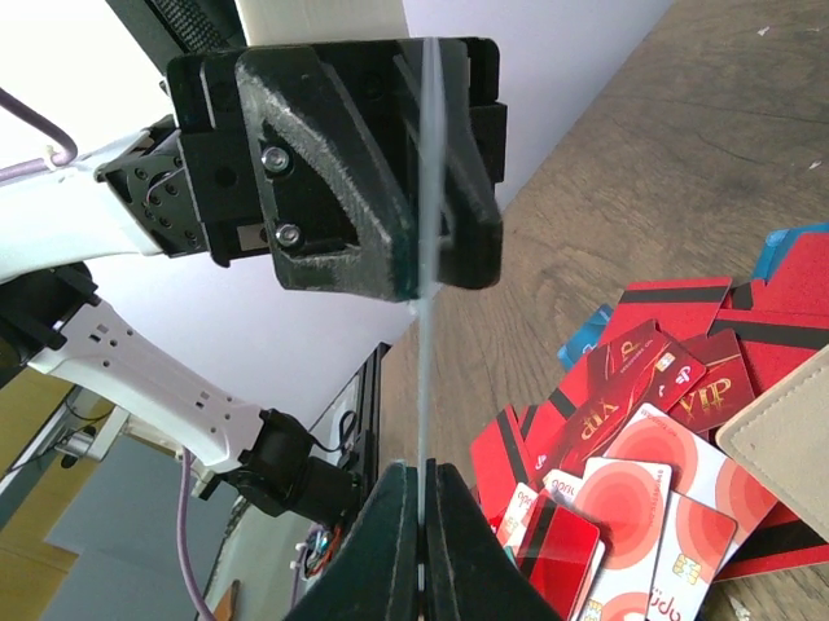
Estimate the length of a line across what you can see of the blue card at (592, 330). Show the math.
Real size ≈ 5.3 cm
Endpoints: (562, 363), (612, 310)
Size in the image = √((612 - 562)² + (363 - 310)²) = 73 px
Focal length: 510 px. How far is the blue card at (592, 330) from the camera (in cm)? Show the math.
Depth = focal length × real size / size in the image = 510 × 5.3 / 73 = 37.0 cm
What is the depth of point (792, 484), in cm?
16.2
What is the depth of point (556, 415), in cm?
35.0
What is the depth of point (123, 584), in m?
2.980
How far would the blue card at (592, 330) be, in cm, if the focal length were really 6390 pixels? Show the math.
Depth = focal length × real size / size in the image = 6390 × 5.3 / 73 = 463.9 cm
